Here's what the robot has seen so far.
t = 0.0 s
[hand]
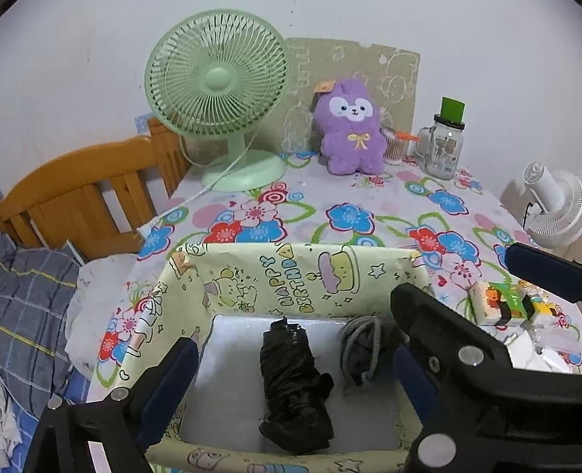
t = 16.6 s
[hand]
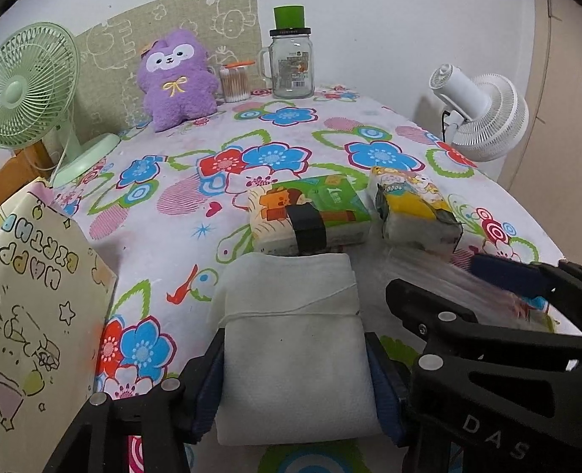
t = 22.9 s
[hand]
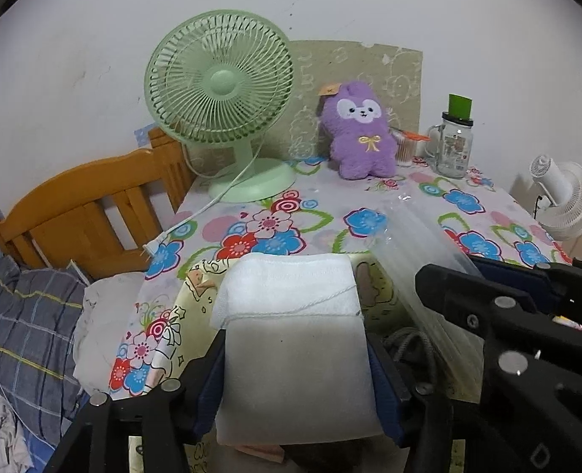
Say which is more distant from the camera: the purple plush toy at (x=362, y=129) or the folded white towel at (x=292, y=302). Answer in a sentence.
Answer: Between the purple plush toy at (x=362, y=129) and the folded white towel at (x=292, y=302), the more distant from the lens is the purple plush toy.
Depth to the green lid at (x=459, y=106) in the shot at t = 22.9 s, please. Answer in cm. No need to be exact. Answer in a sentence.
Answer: The picture puts the green lid at (x=459, y=106) in the shot at t = 22.9 s at a depth of 40 cm.
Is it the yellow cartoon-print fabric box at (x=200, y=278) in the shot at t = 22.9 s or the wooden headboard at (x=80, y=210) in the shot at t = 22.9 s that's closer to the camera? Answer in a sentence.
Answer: Of the yellow cartoon-print fabric box at (x=200, y=278) in the shot at t = 22.9 s and the wooden headboard at (x=80, y=210) in the shot at t = 22.9 s, the camera is closer to the yellow cartoon-print fabric box.
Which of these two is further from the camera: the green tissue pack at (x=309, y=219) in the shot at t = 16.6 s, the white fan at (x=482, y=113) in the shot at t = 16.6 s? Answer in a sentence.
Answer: Of the green tissue pack at (x=309, y=219) in the shot at t = 16.6 s and the white fan at (x=482, y=113) in the shot at t = 16.6 s, the one with the larger depth is the white fan.
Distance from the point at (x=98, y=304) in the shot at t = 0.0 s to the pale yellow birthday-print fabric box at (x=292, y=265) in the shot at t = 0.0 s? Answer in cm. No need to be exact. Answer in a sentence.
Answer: Between the pale yellow birthday-print fabric box at (x=292, y=265) in the shot at t = 0.0 s and the point at (x=98, y=304) in the shot at t = 0.0 s, the distance is 41 cm.
